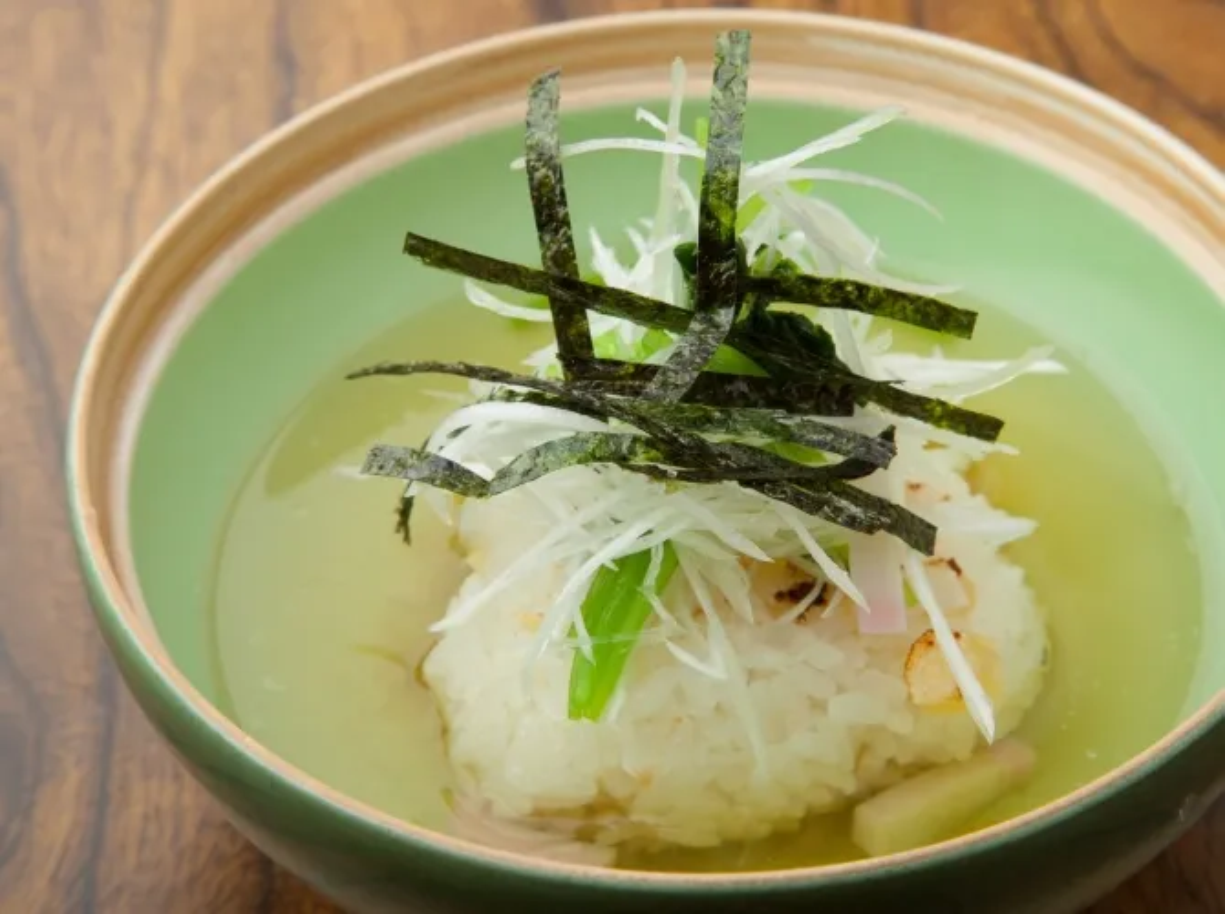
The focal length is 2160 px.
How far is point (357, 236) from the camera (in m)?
0.320
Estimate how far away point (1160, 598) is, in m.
0.284
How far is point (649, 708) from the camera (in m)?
0.264
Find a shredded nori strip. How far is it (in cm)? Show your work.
Position in the image: (746, 425)
Edges: (501, 392), (896, 450)
Size in pixels = √((896 − 501)² + (450 − 392)²) = 399 px
Actual size ≈ 4.7 cm
Distance from the camera = focal length × actual size / size in pixels = 2160 × 4.7 / 399 = 25.4 cm
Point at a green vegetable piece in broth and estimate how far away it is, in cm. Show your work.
Position in the image: (615, 627)
Edges: (576, 719), (648, 551)
Size in pixels = √((648 − 576)² + (719 − 551)²) = 183 px
Actual size ≈ 2.2 cm
Distance from the camera = focal length × actual size / size in pixels = 2160 × 2.2 / 183 = 26.0 cm
